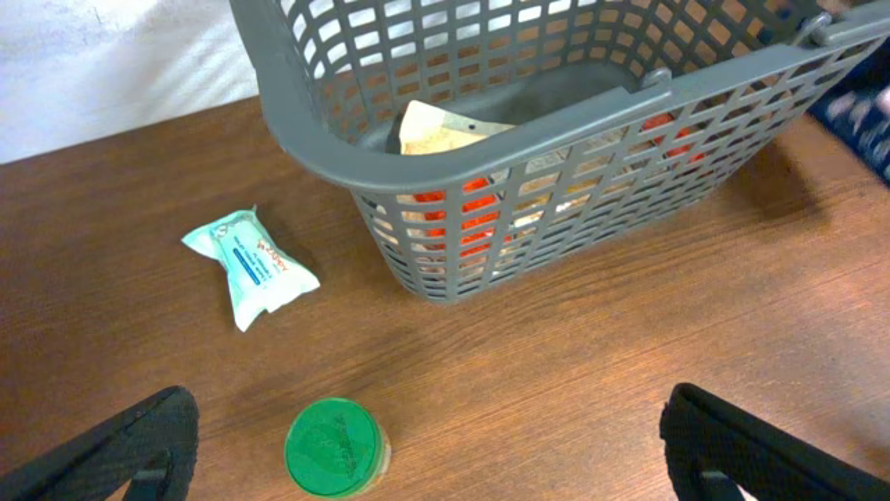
Say the basket located at (650, 88) is blown rightward. Does it drift toward the middle or the edge of the image? -> the edge
If this photo were rotated 90 degrees counterclockwise, would the wipes packet located at (270, 279) end up nearer the top or bottom? -> bottom
